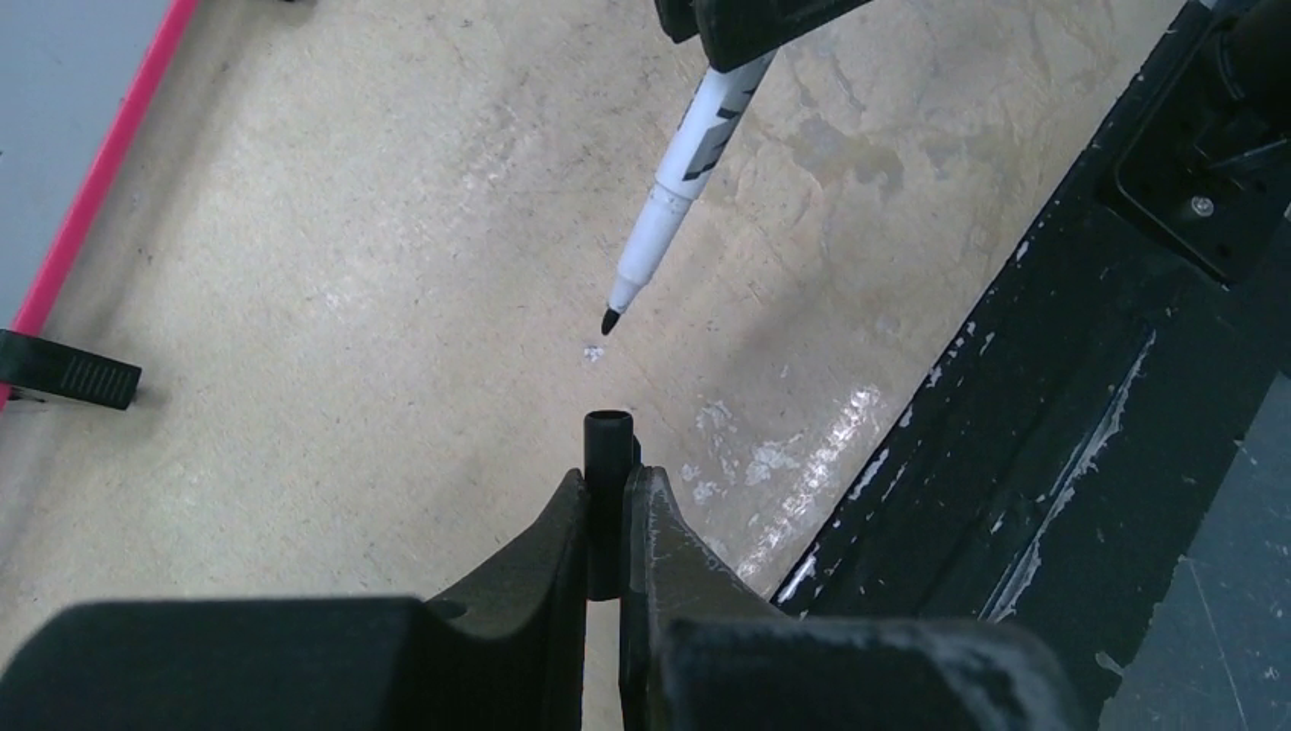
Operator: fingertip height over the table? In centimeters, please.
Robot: The tips are 6.4 centimetres up.
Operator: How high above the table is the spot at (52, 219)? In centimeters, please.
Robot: Its height is 1.9 centimetres.
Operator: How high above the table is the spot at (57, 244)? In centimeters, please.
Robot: Its height is 2.5 centimetres.
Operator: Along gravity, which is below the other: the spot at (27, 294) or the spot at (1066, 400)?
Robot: It's the spot at (1066, 400).
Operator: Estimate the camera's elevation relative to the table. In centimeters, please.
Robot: The camera is at 21.3 centimetres.
